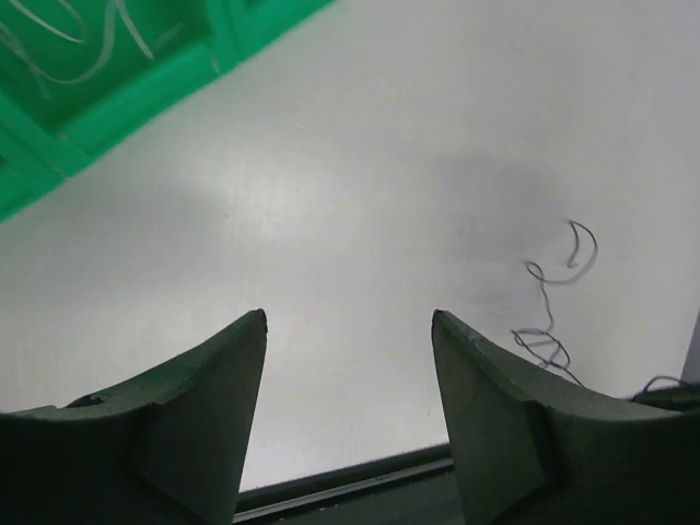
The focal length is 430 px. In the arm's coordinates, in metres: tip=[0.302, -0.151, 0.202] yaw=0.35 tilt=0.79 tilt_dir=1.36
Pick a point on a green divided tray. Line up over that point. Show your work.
Green divided tray: at (91, 68)
Going straight down, the gripper lands at: (227, 238)
Error right in the image ≈ -0.073 m
Error up in the image ≈ 0.106 m
Image right, in the arm's axes = (cos(yaw), sin(yaw)) = (cos(0.35), sin(0.35)) = (0.939, 0.343)
Image up, in the arm's axes = (-sin(yaw), cos(yaw)) = (-0.343, 0.939)
Move = error right * image right + error up * image up = -0.073 * (0.939, 0.343) + 0.106 * (-0.343, 0.939) = (-0.105, 0.074) m
Goal = tip + move = (0.302, -0.151) + (-0.105, 0.074) = (0.197, -0.077) m
Distance to move = sqrt((-0.105)^2 + 0.074^2) = 0.128 m
Lined up before the move (within 0.02 m)? 0.128 >= 0.02, so no
